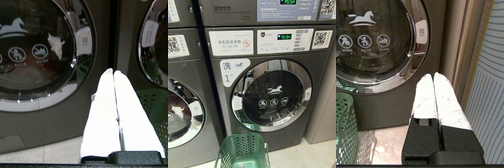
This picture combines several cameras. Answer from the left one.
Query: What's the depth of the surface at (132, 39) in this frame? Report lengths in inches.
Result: The range from the camera to the surface at (132, 39) is 22.4in.
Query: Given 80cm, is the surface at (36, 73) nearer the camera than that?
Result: yes
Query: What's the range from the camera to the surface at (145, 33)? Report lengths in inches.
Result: The range from the camera to the surface at (145, 33) is 21.6in.
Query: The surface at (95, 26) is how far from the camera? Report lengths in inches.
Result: The surface at (95, 26) appears at a camera distance of 21.2in.
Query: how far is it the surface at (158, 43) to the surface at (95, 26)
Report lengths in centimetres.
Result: The real-world distance between the surface at (158, 43) and the surface at (95, 26) is approximately 26.2cm.
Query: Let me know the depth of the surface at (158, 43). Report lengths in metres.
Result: Looking through the camera, the surface at (158, 43) is about 0.584m away.
